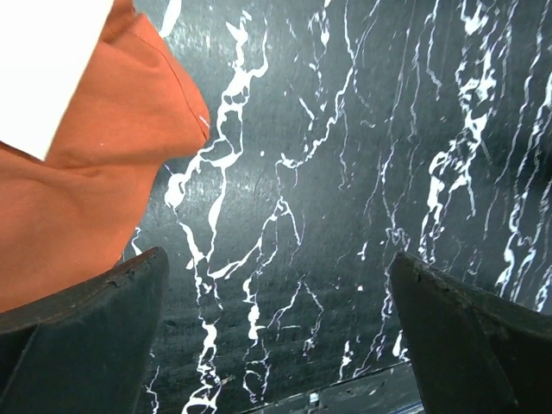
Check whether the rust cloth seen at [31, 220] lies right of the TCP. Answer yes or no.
No.
